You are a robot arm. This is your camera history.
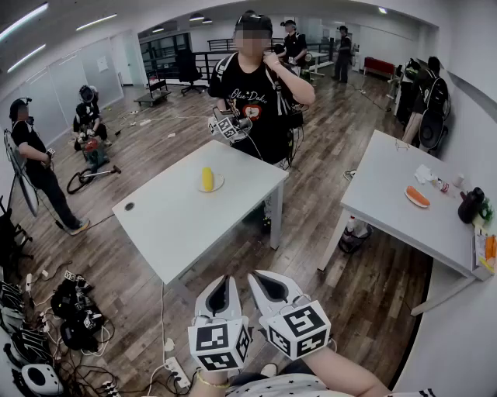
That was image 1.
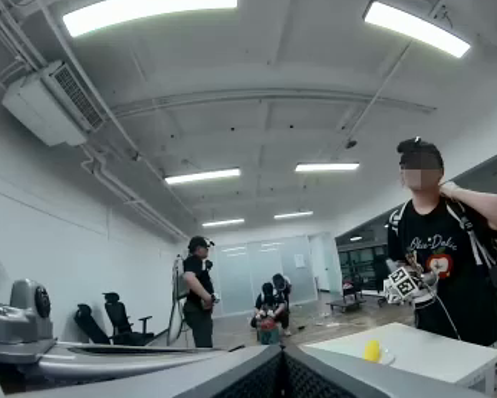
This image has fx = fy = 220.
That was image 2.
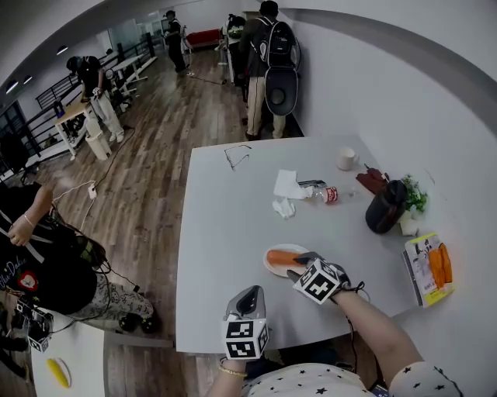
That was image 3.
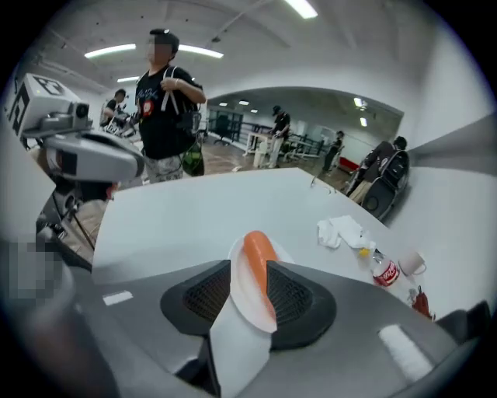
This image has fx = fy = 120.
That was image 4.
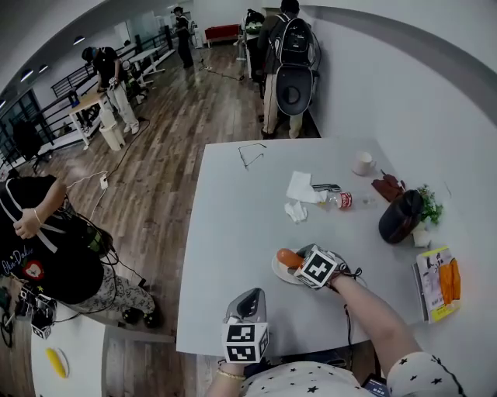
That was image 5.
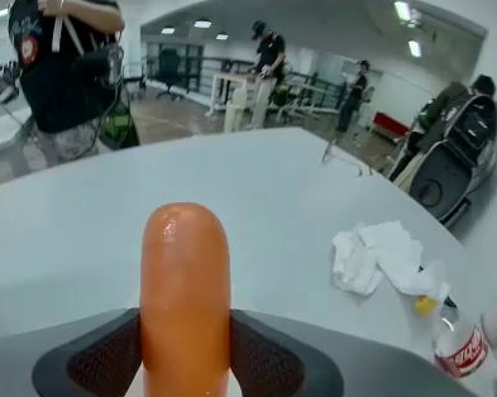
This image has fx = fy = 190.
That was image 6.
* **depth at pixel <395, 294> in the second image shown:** 0.6 metres.
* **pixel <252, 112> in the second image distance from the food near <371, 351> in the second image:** 3.3 metres.
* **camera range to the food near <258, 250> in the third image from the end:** 0.2 metres.
